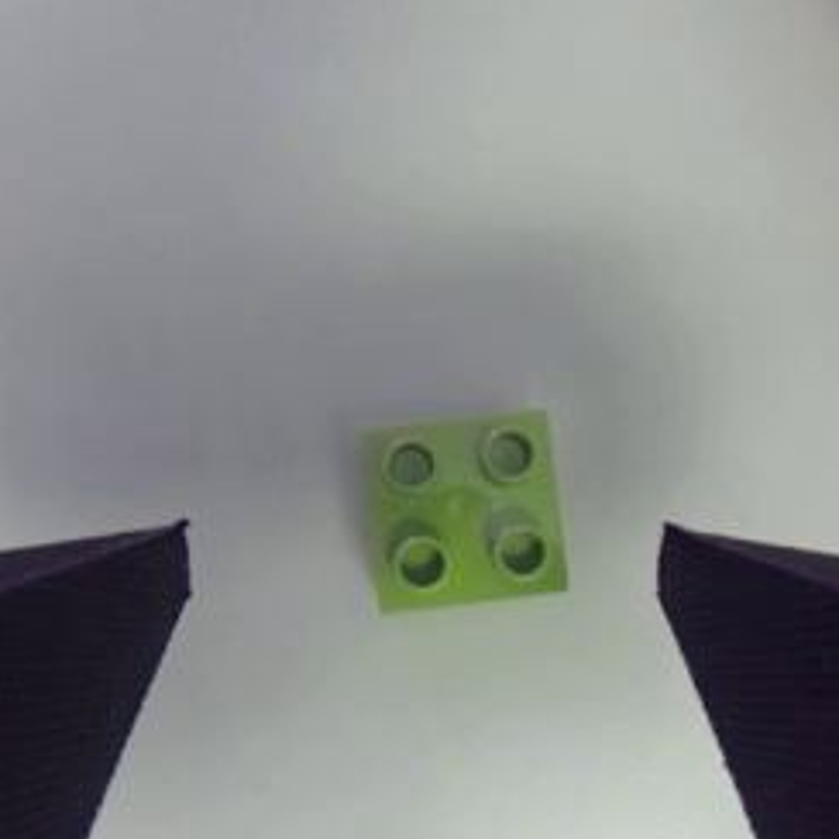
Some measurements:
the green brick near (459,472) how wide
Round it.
3cm.
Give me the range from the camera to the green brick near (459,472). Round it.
13cm.
